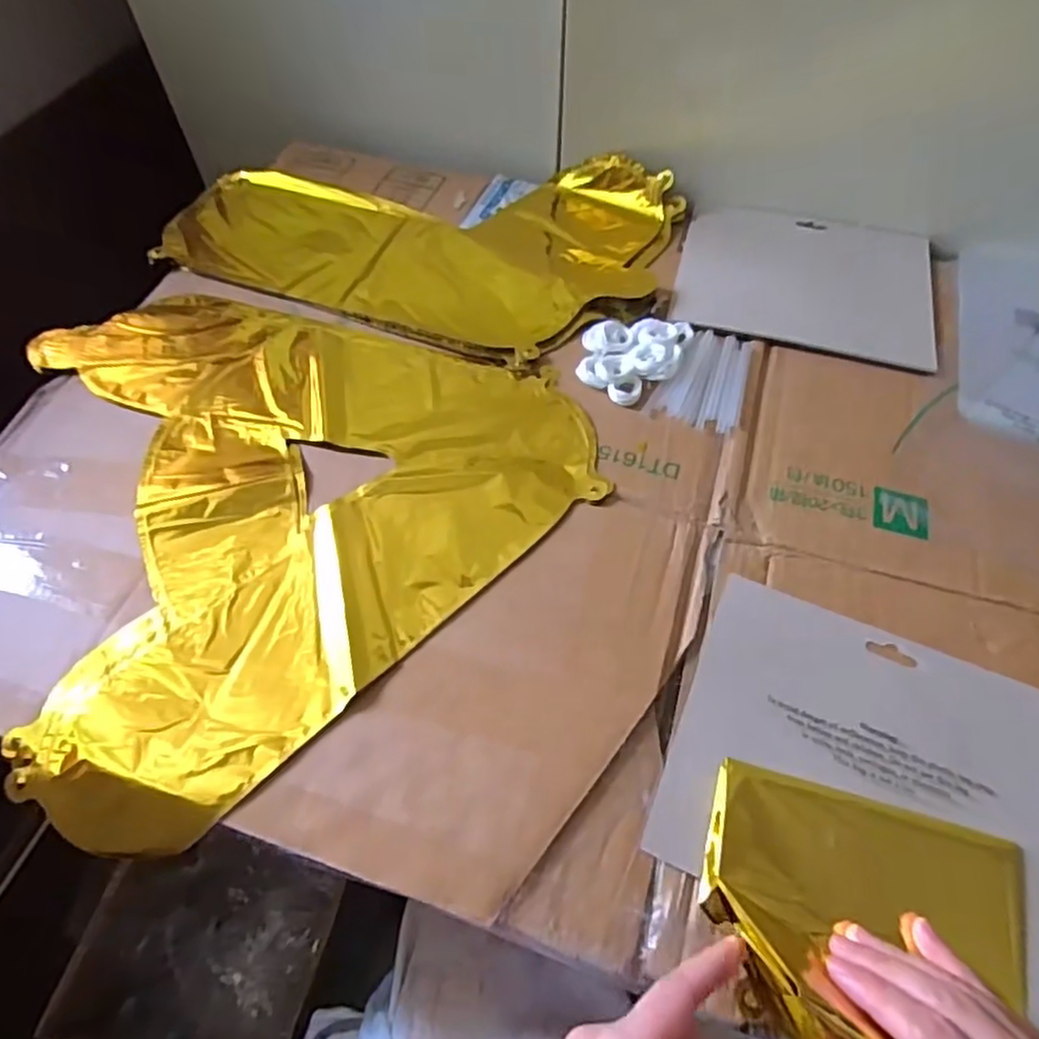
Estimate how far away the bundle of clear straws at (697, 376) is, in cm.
48.9
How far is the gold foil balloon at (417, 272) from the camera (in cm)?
59.5
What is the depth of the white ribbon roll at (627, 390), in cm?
48.4
